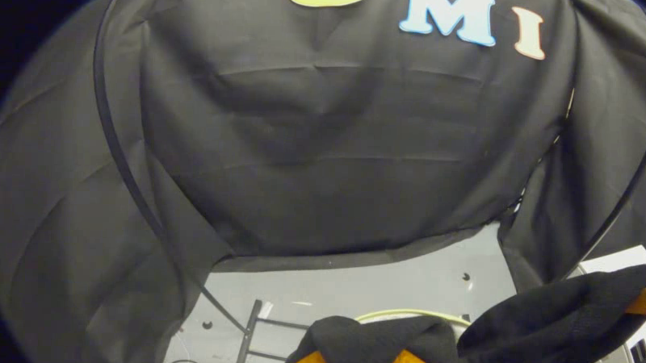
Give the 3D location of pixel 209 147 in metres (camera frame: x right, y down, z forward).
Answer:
(-0.406, -0.148, 0.856)

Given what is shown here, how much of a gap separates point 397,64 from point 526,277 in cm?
115.6

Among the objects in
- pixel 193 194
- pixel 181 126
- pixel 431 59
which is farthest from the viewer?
pixel 193 194

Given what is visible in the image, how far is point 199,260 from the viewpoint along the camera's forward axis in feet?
3.278

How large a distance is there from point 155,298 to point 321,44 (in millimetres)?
1122

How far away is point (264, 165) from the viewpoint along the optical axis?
35.18 inches

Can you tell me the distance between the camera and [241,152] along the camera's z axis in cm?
86.9

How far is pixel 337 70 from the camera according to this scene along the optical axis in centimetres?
71.0

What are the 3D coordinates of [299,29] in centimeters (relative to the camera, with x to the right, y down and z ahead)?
(-9.2, -52.9, 65.7)

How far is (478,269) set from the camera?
0.907 m

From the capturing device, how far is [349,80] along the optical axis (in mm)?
722

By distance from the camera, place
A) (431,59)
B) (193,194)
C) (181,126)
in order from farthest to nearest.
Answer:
(193,194) → (181,126) → (431,59)

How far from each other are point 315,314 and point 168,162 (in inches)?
33.81

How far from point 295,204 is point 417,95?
2.021 ft

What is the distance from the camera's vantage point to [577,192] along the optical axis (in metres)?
0.653

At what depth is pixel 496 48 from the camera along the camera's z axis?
611 mm

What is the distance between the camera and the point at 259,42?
0.675m

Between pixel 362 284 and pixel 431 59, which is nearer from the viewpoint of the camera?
pixel 431 59

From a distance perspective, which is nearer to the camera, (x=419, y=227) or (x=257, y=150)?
(x=257, y=150)

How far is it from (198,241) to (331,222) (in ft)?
1.933

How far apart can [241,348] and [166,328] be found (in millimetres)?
343

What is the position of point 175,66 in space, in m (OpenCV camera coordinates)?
(-0.512, -0.458, 0.688)

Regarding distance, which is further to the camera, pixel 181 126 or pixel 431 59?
pixel 181 126
